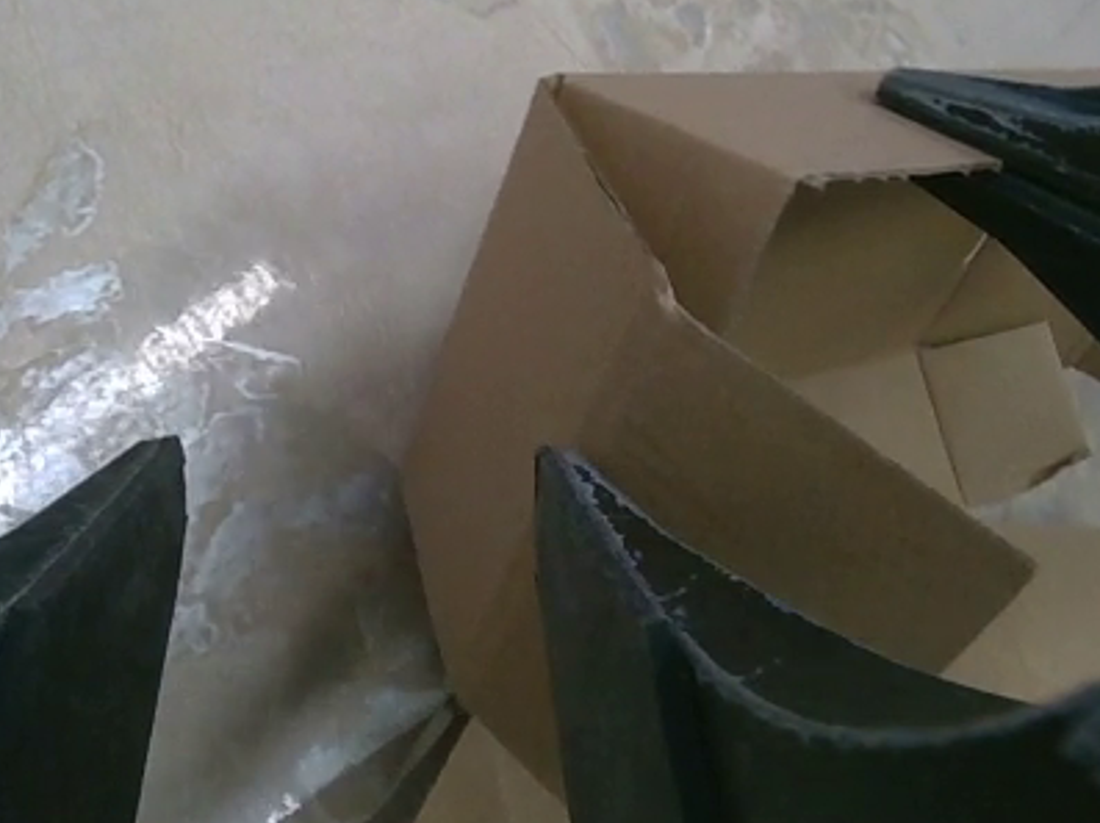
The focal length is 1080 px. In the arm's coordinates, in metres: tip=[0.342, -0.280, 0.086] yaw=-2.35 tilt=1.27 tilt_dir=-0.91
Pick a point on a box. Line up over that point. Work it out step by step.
Box: pixel (721, 297)
Going straight down, the gripper lands at: (218, 555)
Gap right in the picture ≈ 0.039 m
Gap up in the picture ≈ 0.019 m
Picture right, in the arm's axes = (cos(yaw), sin(yaw)) = (cos(-2.35), sin(-2.35)) = (-0.703, -0.711)
Picture up, in the arm's axes = (-sin(yaw), cos(yaw)) = (0.711, -0.703)
Move = gap right × picture right + gap up × picture up = 0.039 × (-0.703, -0.711) + 0.019 × (0.711, -0.703) = (-0.014, -0.041) m
Target = tip + move = (0.342, -0.280) + (-0.014, -0.041) = (0.328, -0.321) m
Distance to move = √((-0.014)² + (-0.041)²) = 0.043 m
Already lined up (within 0.02 m)? 0.043 ≥ 0.02, so no
